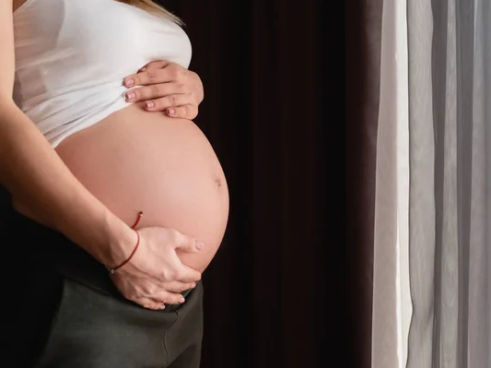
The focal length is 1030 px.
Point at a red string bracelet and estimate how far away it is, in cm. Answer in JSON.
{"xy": [135, 247], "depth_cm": 117.5}
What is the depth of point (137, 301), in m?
1.209
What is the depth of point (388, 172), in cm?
146.7
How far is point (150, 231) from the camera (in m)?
1.210
